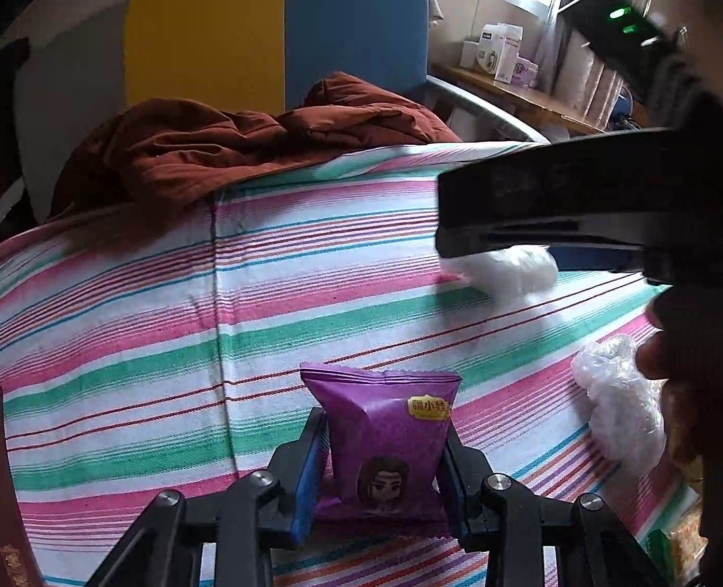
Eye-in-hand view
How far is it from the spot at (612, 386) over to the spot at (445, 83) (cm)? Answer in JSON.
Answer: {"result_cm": 88.7}
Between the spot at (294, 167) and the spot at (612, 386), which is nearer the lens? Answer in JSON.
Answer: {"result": "spot at (612, 386)"}
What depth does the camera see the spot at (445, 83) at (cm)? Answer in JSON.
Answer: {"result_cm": 72.6}
